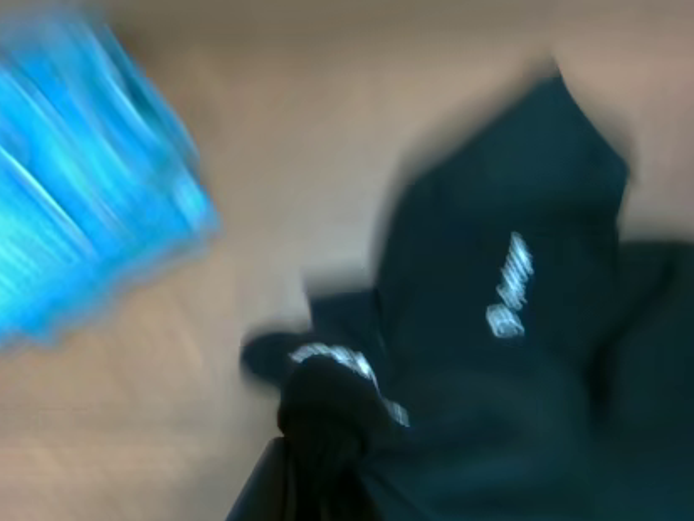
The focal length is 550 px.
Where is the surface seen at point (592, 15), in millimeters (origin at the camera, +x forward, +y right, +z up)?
(533, 230, 230)

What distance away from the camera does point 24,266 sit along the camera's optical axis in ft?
1.380

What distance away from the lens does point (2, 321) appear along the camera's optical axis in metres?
0.427

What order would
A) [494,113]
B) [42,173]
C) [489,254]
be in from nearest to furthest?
[42,173] < [489,254] < [494,113]

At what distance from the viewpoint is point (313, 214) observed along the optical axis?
0.518 meters

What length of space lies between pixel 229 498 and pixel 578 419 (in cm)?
28.7

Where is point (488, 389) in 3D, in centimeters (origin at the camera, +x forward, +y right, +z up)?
(43.5, 11.0, -10.1)

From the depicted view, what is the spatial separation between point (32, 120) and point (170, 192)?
0.125 meters

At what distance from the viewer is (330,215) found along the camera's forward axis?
517mm

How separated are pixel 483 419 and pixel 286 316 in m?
0.186

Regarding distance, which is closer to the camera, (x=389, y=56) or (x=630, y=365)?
(x=630, y=365)

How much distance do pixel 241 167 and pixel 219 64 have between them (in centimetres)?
12.0

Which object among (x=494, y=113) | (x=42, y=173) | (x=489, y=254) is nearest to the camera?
(x=42, y=173)

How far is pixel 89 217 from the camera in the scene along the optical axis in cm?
42.5

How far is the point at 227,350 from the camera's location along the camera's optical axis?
0.480 m

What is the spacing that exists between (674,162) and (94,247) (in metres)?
0.532

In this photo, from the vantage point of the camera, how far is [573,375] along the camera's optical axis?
1.468ft

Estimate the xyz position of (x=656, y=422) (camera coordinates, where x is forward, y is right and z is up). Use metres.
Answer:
(0.422, 0.233, -0.123)

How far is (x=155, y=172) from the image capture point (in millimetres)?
435

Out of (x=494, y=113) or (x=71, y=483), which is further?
(x=494, y=113)

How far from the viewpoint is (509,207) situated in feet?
1.641

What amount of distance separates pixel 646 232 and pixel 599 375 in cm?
15.2

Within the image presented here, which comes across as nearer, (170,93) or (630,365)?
(630,365)
